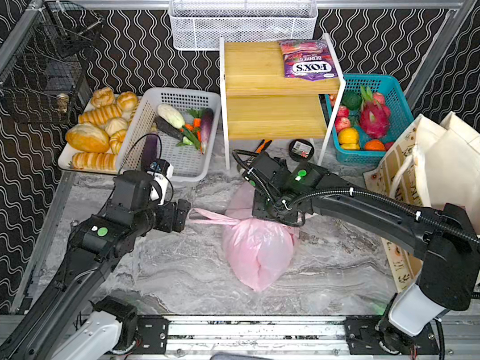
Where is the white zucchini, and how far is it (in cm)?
(170, 114), 109.3 cm
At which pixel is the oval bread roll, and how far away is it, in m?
(83, 137), 1.056 m
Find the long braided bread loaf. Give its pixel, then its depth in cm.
(93, 161), 103.2 cm
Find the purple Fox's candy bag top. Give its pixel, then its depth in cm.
(311, 60), 81.7 cm
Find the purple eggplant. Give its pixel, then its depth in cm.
(206, 123), 107.7 cm
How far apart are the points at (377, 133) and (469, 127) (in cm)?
30.7
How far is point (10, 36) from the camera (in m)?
0.820
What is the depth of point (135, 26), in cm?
103.9
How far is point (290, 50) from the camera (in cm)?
84.8
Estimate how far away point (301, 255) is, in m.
0.882
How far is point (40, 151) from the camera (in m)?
0.967
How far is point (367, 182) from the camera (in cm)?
101.3
